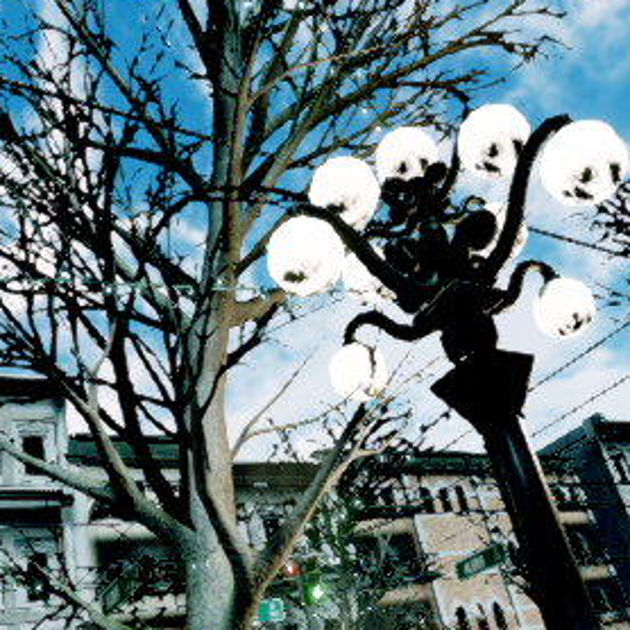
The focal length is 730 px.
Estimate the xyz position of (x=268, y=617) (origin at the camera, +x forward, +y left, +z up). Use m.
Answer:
(15.66, 1.06, -6.89)

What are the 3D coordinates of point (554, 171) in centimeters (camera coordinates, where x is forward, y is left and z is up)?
(221, -71, 41)

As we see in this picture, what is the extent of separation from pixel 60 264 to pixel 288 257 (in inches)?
59.6

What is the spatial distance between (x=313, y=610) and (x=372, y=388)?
22670 mm

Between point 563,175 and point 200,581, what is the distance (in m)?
2.52

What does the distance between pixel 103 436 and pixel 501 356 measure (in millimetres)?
1956

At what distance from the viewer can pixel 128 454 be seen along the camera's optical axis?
23.8 meters

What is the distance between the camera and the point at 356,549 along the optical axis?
24809 millimetres

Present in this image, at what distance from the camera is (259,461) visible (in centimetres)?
2517

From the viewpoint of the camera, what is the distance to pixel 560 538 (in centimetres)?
210

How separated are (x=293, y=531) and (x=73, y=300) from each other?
68.0 inches

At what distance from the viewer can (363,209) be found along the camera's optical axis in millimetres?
2574

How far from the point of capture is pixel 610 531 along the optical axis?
34.7 m

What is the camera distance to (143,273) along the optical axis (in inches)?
149

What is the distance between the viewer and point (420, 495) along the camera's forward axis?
91.0ft

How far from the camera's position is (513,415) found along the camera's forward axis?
7.63ft

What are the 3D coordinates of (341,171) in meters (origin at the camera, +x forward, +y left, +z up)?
(2.55, -0.09, 0.47)
